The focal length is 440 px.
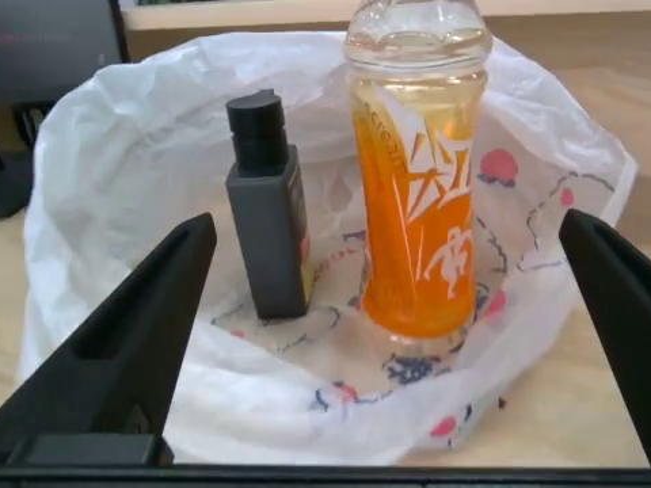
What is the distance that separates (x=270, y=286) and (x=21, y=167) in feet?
1.54

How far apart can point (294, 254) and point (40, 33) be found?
1.153 feet

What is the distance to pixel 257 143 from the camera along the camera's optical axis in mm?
200

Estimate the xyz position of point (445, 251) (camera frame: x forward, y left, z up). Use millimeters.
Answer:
(213, -58, -4)

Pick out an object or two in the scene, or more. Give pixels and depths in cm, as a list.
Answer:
- white plastic shopping bag (91, 204): 24.2 cm
- black cap (259, 130): 19.7 cm

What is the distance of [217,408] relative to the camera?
0.674 feet

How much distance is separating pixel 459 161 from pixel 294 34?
0.384ft

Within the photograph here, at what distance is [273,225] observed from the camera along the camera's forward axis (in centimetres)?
20.7

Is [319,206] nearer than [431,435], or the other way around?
[431,435]

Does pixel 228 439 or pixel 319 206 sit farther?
pixel 319 206

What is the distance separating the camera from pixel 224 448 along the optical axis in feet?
0.62

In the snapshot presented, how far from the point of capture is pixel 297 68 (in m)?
0.25

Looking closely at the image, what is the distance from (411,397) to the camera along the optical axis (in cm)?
21.0

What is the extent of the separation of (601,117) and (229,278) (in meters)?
0.34

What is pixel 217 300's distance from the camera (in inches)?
11.31

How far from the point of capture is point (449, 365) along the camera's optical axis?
0.22 metres

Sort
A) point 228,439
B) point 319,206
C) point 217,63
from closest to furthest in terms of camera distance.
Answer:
point 228,439, point 217,63, point 319,206

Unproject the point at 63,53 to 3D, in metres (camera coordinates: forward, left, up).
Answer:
(0.410, 0.229, 0.167)
